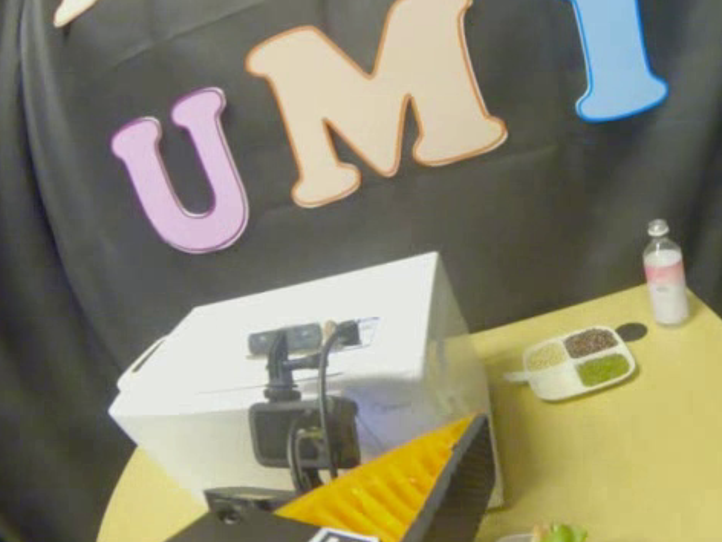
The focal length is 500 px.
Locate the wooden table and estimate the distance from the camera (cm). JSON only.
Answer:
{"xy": [667, 467], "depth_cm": 43.2}

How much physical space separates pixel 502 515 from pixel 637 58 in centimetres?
77.3

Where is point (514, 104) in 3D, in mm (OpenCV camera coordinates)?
(225, -293, 695)

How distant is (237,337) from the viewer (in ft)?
2.082

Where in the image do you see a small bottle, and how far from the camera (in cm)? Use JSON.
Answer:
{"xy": [666, 271], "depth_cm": 60.9}

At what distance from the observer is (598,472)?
48.3 cm

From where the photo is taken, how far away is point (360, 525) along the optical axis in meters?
0.099

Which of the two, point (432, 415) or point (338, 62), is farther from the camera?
point (338, 62)

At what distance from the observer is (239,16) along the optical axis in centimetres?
72.9

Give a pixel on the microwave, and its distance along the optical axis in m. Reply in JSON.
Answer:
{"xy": [347, 351], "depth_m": 0.495}

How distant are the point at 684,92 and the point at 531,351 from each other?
55.6cm

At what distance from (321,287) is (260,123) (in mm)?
333

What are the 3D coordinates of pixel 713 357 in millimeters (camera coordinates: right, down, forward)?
(469, 153, 542)

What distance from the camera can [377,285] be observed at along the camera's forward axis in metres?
0.629

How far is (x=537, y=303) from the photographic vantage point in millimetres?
848

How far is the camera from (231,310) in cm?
74.5

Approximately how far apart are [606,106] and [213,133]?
680 millimetres

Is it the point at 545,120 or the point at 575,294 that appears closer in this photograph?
the point at 545,120

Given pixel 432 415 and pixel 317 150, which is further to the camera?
pixel 317 150

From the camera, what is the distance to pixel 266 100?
2.541 feet
